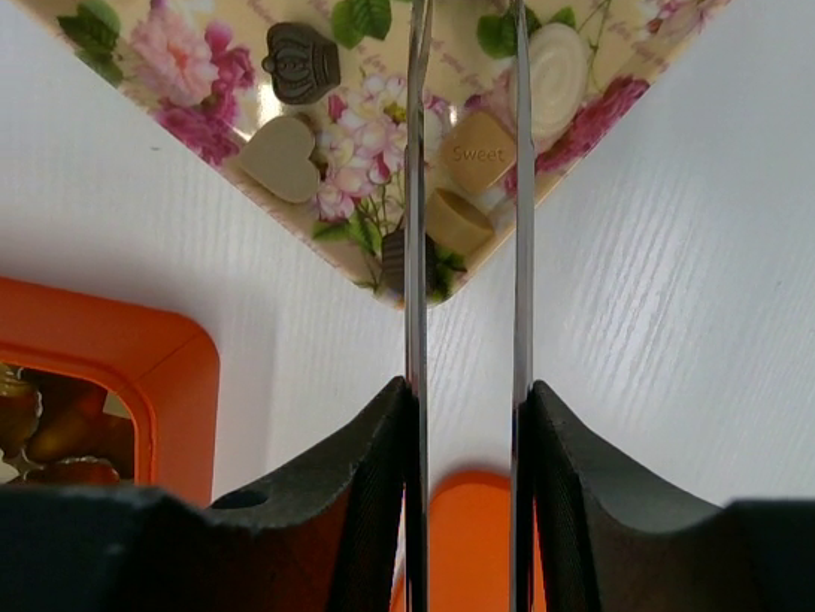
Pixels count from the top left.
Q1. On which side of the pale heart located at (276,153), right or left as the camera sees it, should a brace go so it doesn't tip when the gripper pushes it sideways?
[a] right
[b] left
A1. b

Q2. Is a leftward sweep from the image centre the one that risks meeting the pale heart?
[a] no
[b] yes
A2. b

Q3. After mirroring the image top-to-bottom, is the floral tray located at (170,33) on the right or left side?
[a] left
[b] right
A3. a

